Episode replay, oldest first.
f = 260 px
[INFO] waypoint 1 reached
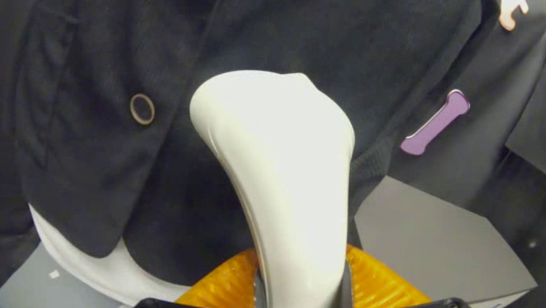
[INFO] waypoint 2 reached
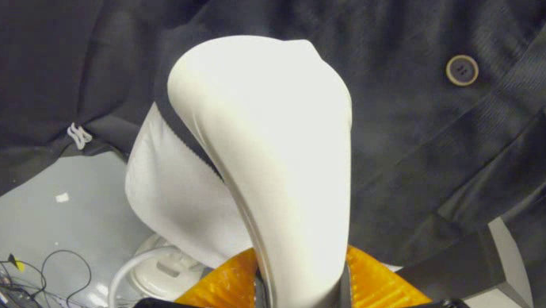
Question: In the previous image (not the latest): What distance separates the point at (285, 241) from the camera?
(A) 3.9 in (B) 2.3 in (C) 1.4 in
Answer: A

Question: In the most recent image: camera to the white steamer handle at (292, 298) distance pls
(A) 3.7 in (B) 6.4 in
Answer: A

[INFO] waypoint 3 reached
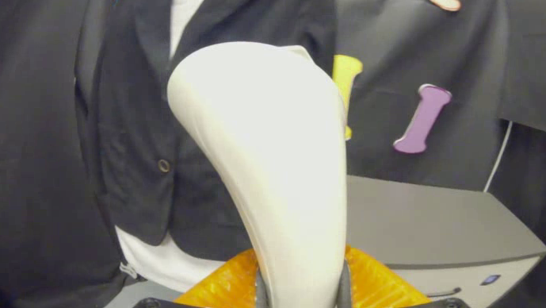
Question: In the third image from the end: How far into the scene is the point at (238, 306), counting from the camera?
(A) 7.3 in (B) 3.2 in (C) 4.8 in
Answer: B

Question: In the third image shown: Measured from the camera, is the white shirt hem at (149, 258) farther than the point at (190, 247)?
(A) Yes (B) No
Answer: A

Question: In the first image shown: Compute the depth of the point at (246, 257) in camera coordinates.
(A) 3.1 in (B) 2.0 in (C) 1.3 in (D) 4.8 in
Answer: D

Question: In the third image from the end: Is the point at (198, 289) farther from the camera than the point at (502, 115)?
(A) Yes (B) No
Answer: B

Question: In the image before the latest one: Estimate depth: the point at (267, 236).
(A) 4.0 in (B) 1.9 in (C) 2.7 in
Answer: A

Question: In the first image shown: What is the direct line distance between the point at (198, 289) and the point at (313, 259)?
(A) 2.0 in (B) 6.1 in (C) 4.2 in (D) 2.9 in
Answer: A

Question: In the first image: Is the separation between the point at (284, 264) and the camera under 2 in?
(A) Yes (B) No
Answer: B

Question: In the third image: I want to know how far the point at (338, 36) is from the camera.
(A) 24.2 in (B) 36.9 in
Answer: A

